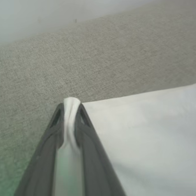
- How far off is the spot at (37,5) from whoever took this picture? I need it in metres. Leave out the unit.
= 0.257
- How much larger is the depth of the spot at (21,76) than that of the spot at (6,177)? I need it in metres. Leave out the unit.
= 0.049
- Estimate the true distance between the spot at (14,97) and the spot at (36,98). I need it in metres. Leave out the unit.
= 0.019
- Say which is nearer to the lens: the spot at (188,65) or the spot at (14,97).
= spot at (14,97)
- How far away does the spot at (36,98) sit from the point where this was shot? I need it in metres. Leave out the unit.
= 0.111
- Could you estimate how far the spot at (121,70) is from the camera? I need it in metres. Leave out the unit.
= 0.147
